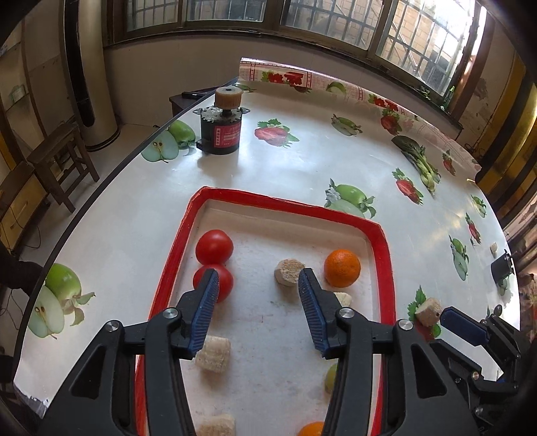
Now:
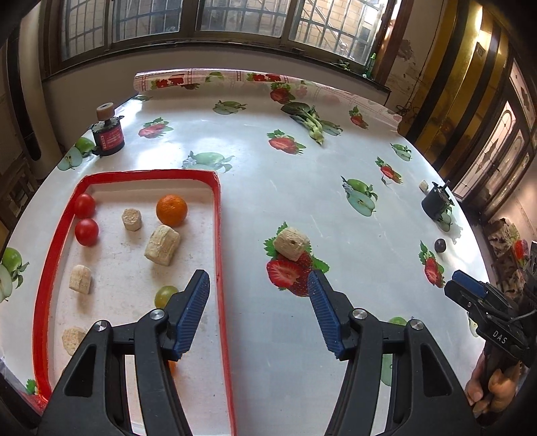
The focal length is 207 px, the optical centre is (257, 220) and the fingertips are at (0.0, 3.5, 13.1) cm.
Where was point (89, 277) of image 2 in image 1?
[229, 352]
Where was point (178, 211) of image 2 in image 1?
[355, 274]
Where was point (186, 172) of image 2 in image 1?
[349, 217]
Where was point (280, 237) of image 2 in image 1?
[429, 308]
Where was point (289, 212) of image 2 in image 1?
[422, 275]
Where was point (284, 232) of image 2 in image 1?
[433, 303]
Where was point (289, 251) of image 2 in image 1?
[431, 321]
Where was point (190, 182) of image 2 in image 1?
[350, 229]
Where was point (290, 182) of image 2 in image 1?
[420, 239]
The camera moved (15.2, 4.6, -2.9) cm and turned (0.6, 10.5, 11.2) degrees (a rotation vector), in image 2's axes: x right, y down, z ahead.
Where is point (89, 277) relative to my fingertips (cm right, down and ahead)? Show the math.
Match in image 1: (229, 352)
Lens distortion: too large to triangulate
Estimated depth ≈ 15.8 cm
Right of the camera ≈ -17.7 cm
Down from the camera ≈ 6.1 cm
Offset = (right, down, depth) - fingertips = (-17.7, 6.1, 15.8) - (0.0, 3.5, 13.1) = (-17.7, 2.6, 2.7) cm
Between the fingers? no
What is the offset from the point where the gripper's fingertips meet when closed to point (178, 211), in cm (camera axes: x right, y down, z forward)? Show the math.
Match in image 1: (355, 274)
Lens distortion: too large to triangulate
Estimated depth ≈ 21.2 cm
Right of the camera ≈ -8.6 cm
Down from the camera ≈ -1.0 cm
Offset = (right, down, depth) - fingertips = (-8.6, -1.0, 21.2) - (0.0, 3.5, 13.1) = (-8.6, -4.5, 8.1) cm
Between the fingers? no
